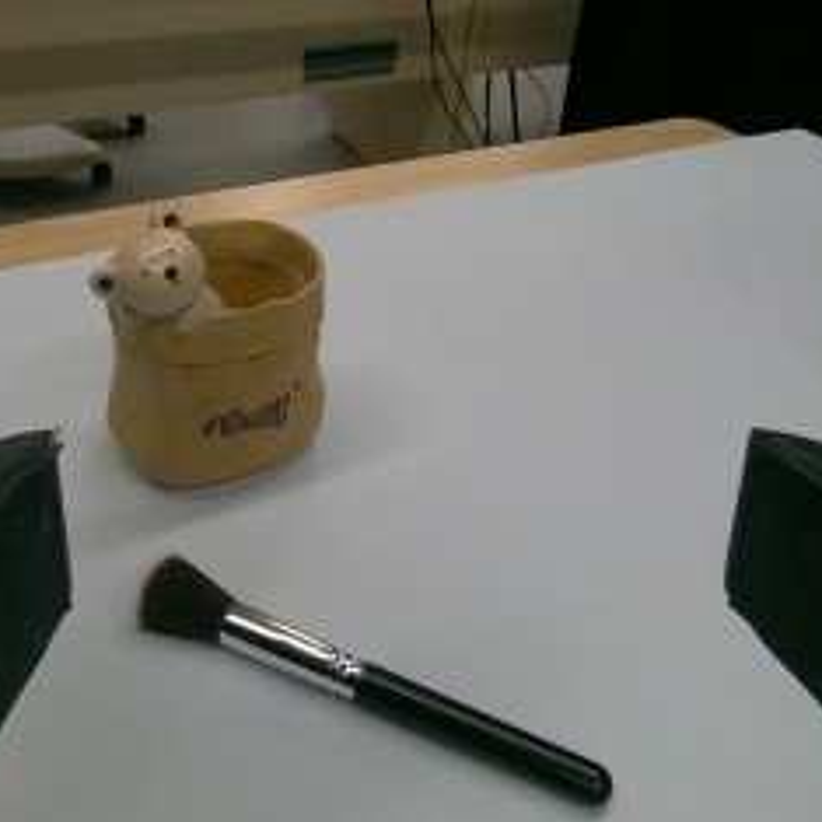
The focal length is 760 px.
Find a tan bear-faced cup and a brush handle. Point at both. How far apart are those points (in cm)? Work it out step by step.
Tan bear-faced cup: pixel (218, 376), depth ~ 25.5 cm
Brush handle: pixel (407, 704), depth ~ 21.6 cm
Difference across the image ~ 11.3 cm
Depth difference = 25.5 - 21.6 = 3.9 cm
Total distance = sqrt(difference across the image**2 + depth difference**2) = sqrt(11.3**2 + 3.9**2) = 12.0 cm
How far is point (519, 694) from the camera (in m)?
0.228
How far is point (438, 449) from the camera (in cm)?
31.1
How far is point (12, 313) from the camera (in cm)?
37.7
